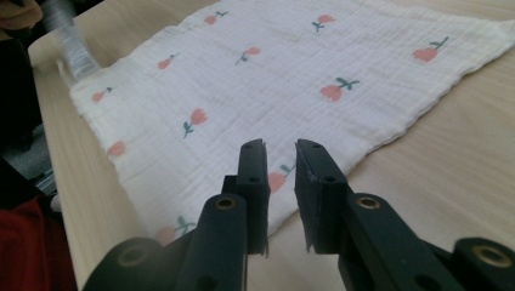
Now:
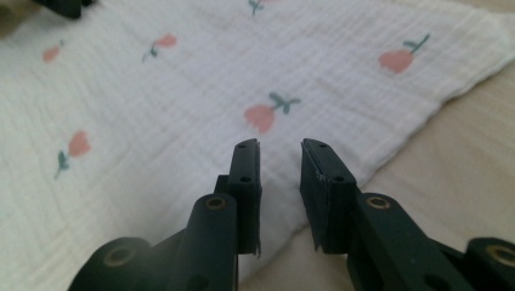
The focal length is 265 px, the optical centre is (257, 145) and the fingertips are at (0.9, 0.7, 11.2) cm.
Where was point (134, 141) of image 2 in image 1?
[241, 111]
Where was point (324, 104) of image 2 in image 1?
[376, 83]
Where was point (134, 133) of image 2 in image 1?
[241, 107]
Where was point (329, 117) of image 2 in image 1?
[381, 89]
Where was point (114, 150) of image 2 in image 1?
[227, 118]
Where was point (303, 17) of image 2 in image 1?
[354, 31]
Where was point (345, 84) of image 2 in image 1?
[390, 70]
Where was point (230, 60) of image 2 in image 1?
[303, 60]
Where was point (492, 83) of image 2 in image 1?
[495, 64]
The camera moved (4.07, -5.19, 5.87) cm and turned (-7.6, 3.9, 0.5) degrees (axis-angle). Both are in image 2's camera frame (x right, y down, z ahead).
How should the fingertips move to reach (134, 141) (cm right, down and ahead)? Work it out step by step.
In image 1: (241, 111)
Lens distortion: small
With the camera's turn undone = (241, 111) rotated by (7.6, -3.9, -0.5) degrees = (222, 74)
Disparity in x = 222 - 134 = 88 px
Pixels from centre = 222 - 257 = -35 px
Depth = (focal length * move right - pixels from centre * move ahead) / disparity = (265 * 4.07 - (-35) * 5.87) / 88 = (1078.55 - (-205.45)) / 88 = 1284 / 88 = 14.6 cm
Right of the camera = (x - centre x) * depth / focal length = (134 - 257) * 14.6 / 265 = -6.8 cm
Down from the camera = (y - centre y) * depth / focal length = (141 - 145) * 14.6 / 265 = -0.2 cm
From the fingertips = (right, down, depth) - fingertips = (-6.8, -0.2, 14.6) - (0.9, 0.7, 11.2) = (-7.7, -0.9, 3.4) cm
Between the fingers? no
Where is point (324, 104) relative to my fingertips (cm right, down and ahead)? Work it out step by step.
In image 1: (376, 83)
Lens distortion: small
With the camera's turn undone = (376, 83) rotated by (7.6, -3.9, -0.5) degrees = (359, 46)
Disparity in y = 46 - 104 = -58 px
Pixels from centre = 46 - 145 = -99 px
Depth = (focal length * move down - pixels from centre * move ahead) / disparity = (265 * (-5.19) - (-99) * 5.87) / (-58) = (-1375.35 - (-581.13)) / (-58) = -794.22 / (-58) = 13.7 cm
Right of the camera = (x - centre x) * depth / focal length = (324 - 257) * 13.7 / 265 = 3.5 cm
Down from the camera = (y - centre y) * depth / focal length = (104 - 145) * 13.7 / 265 = -2.1 cm
From the fingertips = (right, down, depth) - fingertips = (3.5, -2.1, 13.7) - (0.9, 0.7, 11.2) = (2.6, -2.8, 2.5) cm
Between the fingers? no
